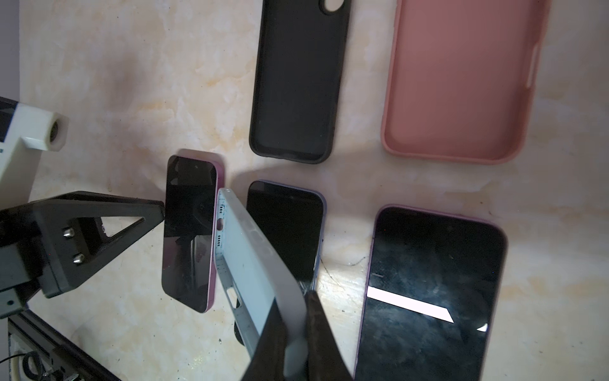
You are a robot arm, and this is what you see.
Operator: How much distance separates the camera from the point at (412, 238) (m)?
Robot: 0.14m.
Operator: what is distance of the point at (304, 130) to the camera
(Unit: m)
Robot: 0.17m.
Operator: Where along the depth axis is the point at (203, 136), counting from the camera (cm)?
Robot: 22cm.
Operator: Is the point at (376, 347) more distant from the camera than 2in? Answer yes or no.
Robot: Yes.
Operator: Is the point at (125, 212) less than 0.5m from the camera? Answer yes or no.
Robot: Yes.
